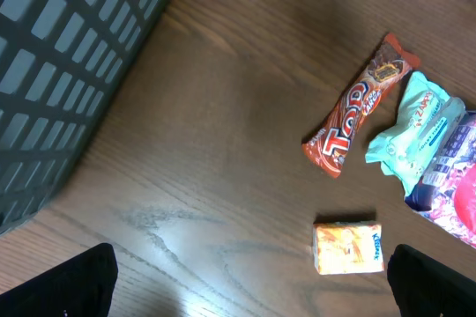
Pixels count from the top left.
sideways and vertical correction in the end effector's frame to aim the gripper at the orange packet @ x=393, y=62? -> You'd move 16.1 centimeters right and 2.9 centimeters up.
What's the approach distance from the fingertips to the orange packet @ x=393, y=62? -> The orange packet @ x=393, y=62: 26.8 centimeters.
